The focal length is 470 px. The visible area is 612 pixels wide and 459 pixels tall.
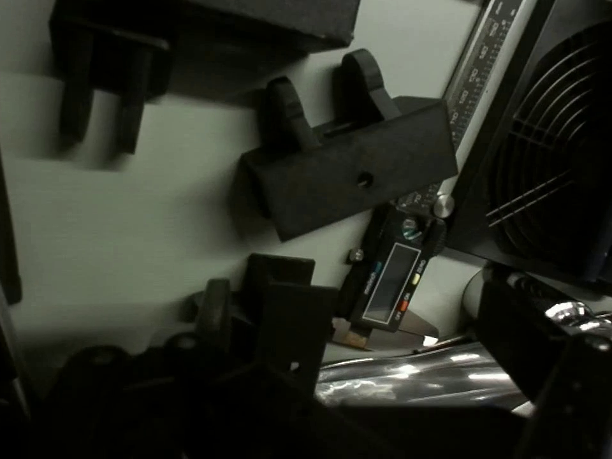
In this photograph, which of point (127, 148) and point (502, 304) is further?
point (127, 148)

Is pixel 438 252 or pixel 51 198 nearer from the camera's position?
pixel 51 198

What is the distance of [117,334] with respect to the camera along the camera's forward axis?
205 millimetres

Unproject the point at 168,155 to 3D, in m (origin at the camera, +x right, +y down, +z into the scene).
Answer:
(-0.056, -0.030, 0.188)

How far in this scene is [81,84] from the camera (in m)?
0.158

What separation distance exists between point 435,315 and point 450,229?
2.05 inches

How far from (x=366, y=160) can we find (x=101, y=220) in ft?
0.359

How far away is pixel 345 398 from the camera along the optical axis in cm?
22.8

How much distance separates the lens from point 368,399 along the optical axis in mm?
231

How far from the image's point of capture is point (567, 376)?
0.100 meters

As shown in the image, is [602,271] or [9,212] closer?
[9,212]

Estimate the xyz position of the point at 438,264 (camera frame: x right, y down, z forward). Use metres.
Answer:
(0.067, 0.018, 0.244)

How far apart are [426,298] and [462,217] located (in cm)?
4.8

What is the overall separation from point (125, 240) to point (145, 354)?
89mm

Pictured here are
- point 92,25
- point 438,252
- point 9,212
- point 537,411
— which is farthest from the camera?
point 438,252

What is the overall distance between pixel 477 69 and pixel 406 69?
0.031 metres

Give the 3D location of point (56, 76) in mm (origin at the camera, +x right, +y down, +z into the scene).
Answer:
(-92, -56, 166)

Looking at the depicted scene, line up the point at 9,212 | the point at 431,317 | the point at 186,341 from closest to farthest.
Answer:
the point at 186,341 < the point at 9,212 < the point at 431,317

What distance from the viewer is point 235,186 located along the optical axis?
200mm

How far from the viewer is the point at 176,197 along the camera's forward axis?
19.4cm

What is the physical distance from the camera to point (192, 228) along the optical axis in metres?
0.200

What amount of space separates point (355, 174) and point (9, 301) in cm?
14.1

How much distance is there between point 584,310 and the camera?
22.1cm
